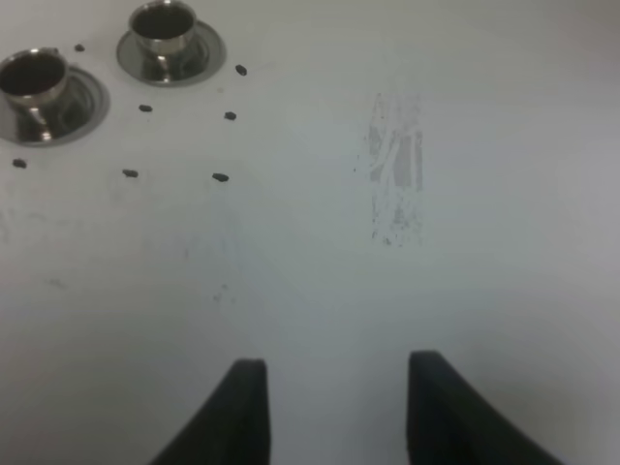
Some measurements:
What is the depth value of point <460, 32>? Roughly 57.8 centimeters.
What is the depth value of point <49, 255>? Roughly 41.8 centimeters.
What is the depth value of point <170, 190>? Roughly 45.5 centimeters.
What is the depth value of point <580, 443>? Roughly 9.6 centimeters.
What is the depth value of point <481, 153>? Roughly 48.5 centimeters.
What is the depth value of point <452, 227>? Roughly 44.1 centimeters.
